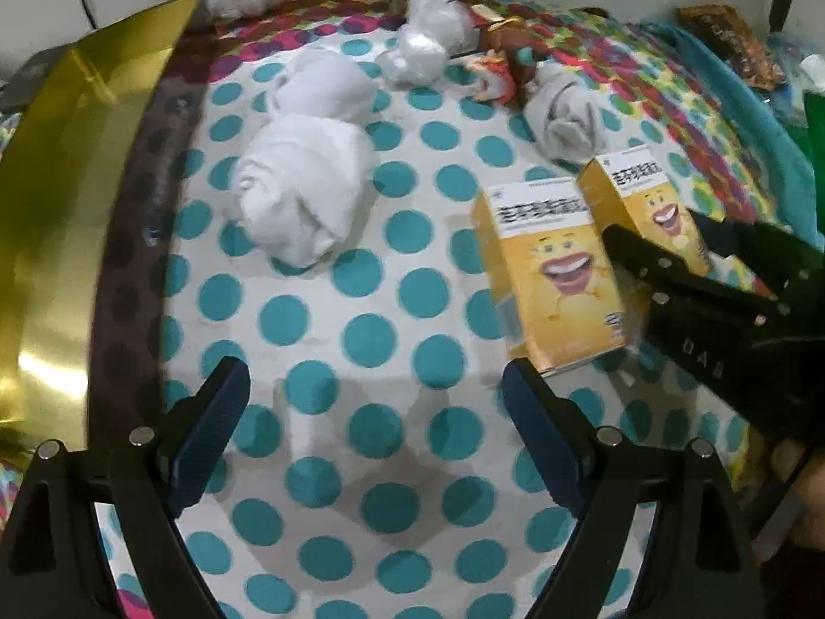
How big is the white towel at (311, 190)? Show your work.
Actual size ≈ 5.7 cm
Endpoints: (236, 163), (357, 207)
Size in the image = √((357 − 236)² + (207 − 163)²) = 129 px
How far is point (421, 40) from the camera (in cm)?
19.9
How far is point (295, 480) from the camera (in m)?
0.136
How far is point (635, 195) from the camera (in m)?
0.155
